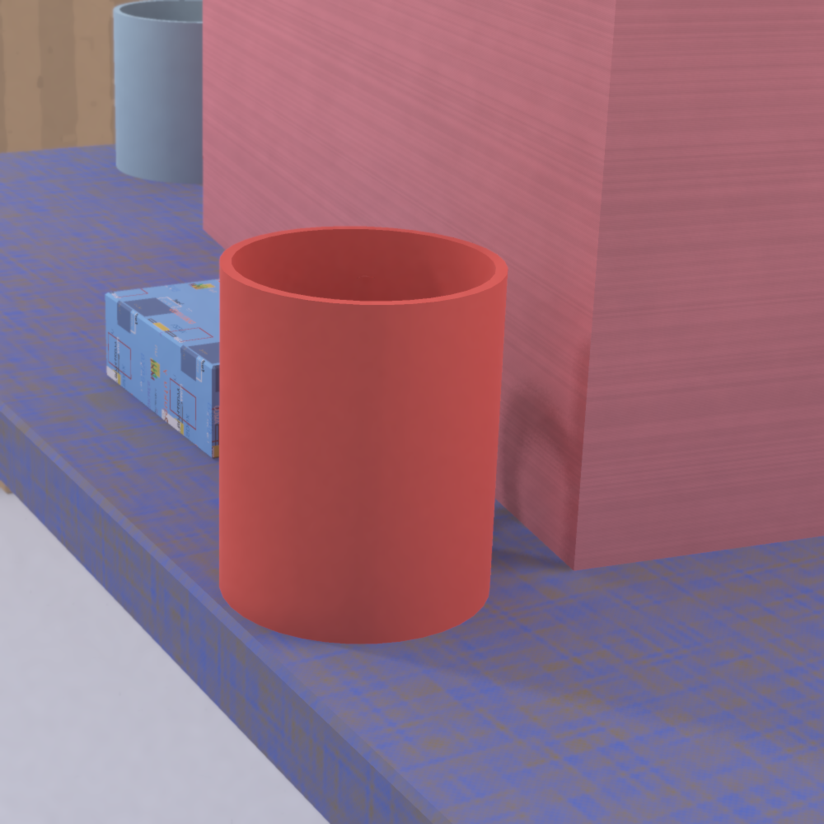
The mug at <358, 430> is at a depth of 17.6 inches.
The distance between the camera and pixel <295, 425> comes out to 17.7 inches.
Pixel <529, 631> and pixel <125, 782> differ in depth, and the closer of them is pixel <529, 631>.
The Euclidean distance from pixel <389, 490> to the mug at <358, 430> measures 0.7 inches.
